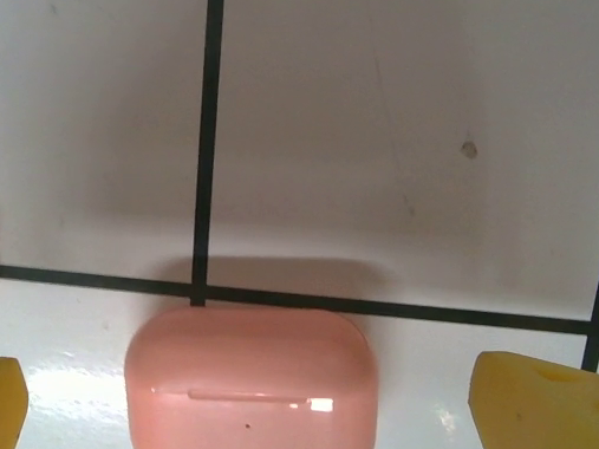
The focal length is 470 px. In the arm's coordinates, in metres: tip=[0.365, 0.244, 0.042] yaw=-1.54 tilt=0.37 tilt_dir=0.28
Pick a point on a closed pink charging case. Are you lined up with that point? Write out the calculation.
Closed pink charging case: pixel (249, 391)
Where the gripper would land: (250, 353)
Gap right in the image ≈ 0.000 m
Gap up in the image ≈ -0.009 m
Image right, in the arm's axes = (cos(yaw), sin(yaw)) = (cos(-1.54), sin(-1.54)) = (0.031, -1.000)
Image up, in the arm's axes = (-sin(yaw), cos(yaw)) = (1.000, 0.031)
Move = gap right * image right + gap up * image up = 0.000 * (0.031, -1.000) + (-0.009) * (1.000, 0.031) = (-0.009, 0.000) m
Target = tip + move = (0.365, 0.244) + (-0.009, 0.000) = (0.356, 0.244) m
Distance to move = sqrt((-0.009)^2 + 0.000^2) = 0.009 m
Lined up (within 0.02 m)? 0.009 < 0.02, so yes
